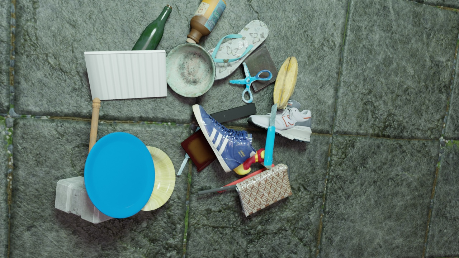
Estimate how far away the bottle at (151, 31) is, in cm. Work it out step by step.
Edge pixels: (169, 5), (141, 50)
Physical size parallel to the image plane ≈ 15.2 cm
Apparent size = √((169 - 141)² + (50 - 5)²) = 53 px
Focal length ≈ 330 px
Distance = focal length × physical size / apparent size = 330 × 15.2 / 53 = 94.6 cm
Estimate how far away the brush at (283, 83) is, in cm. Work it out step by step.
Edge pixels: (293, 56), (277, 109)
Physical size parallel to the image plane ≈ 17.5 cm
Apparent size = √((293 - 277)² + (109 - 56)²) = 55 px
Distance = focal length × physical size / apparent size = 330 × 17.5 / 55 = 105.0 cm
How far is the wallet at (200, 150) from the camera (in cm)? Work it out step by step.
Edge pixels: (189, 136), (208, 165)
Physical size parallel to the image plane ≈ 10.8 cm
Apparent size = √((208 - 189)² + (165 - 136)²) = 35 px
Distance = focal length × physical size / apparent size = 330 × 10.8 / 35 = 101.8 cm
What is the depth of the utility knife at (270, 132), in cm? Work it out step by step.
Edge pixels: (273, 104), (267, 168)
Physical size parallel to the image plane ≈ 19.6 cm
Apparent size = √((273 - 267)² + (168 - 104)²) = 64 px
Distance = focal length × physical size / apparent size = 330 × 19.6 / 64 = 101.1 cm
